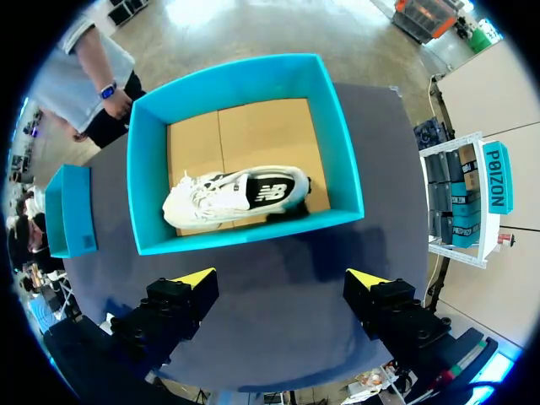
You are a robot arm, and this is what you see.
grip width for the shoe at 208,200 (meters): 0.072
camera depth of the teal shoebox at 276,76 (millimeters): 276
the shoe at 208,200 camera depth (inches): 10.7
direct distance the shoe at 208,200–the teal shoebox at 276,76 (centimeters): 26.6
